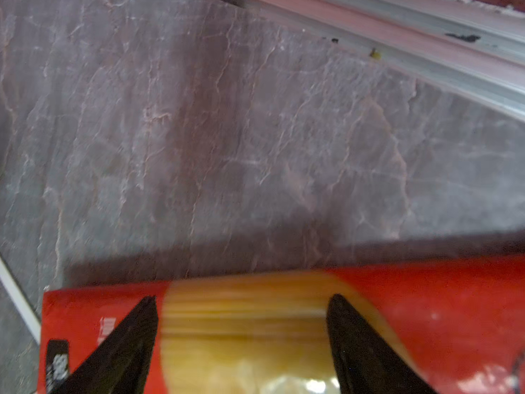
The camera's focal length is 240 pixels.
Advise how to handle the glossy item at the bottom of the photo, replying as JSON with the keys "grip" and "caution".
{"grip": "close the jaws gently on the item", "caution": "avoid squeezing hard, as the glossy wrapping may crease or slip"}
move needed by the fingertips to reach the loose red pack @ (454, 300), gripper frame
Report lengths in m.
0.076 metres to the right, 0.013 metres up and 0.006 metres back
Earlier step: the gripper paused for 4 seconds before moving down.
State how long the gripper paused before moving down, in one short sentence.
The gripper paused for 4 seconds.
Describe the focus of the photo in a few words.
Soft and somewhat blurry.
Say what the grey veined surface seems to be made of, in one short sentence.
It looks like marble or a marble-patterned material.
